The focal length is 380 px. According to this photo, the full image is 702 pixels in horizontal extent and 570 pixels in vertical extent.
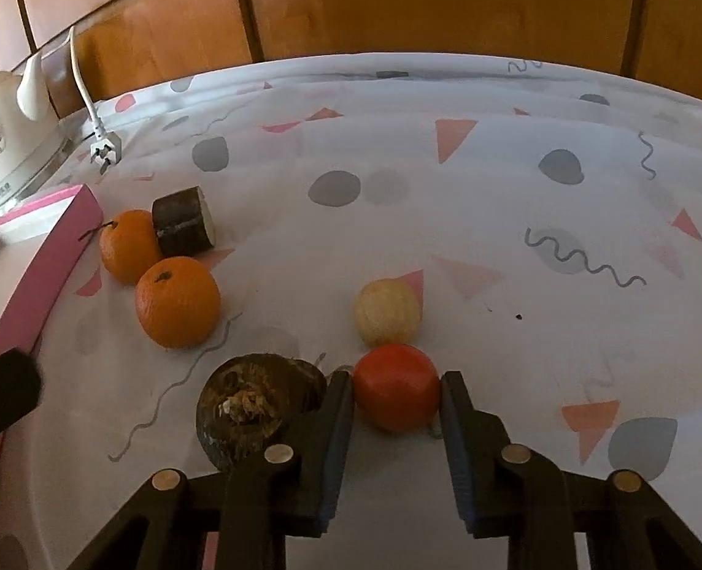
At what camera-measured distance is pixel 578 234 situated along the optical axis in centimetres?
16.9

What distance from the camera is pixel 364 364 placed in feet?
0.39

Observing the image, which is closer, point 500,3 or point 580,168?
point 580,168

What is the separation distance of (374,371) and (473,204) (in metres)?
0.12

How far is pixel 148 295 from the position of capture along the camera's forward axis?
13.9cm

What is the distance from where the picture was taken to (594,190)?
18.6 centimetres

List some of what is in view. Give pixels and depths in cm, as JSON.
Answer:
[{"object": "red-orange fruit", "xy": [398, 385], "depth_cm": 11.0}, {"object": "pale yellow ball", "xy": [387, 314], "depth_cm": 13.7}, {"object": "dark brown round fruit", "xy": [251, 406], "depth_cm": 10.9}]

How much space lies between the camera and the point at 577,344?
132 mm

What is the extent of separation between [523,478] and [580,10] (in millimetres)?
382

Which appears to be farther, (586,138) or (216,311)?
(586,138)

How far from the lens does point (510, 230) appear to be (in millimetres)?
177

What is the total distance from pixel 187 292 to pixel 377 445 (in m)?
0.09

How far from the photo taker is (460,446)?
82mm

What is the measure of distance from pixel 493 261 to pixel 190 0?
40.1cm

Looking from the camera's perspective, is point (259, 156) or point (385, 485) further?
point (259, 156)

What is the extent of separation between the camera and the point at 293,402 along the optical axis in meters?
0.11

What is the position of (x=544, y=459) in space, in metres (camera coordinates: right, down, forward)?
(0.042, 0.040, 0.070)

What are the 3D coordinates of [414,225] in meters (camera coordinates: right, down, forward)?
(0.032, -0.030, 0.188)
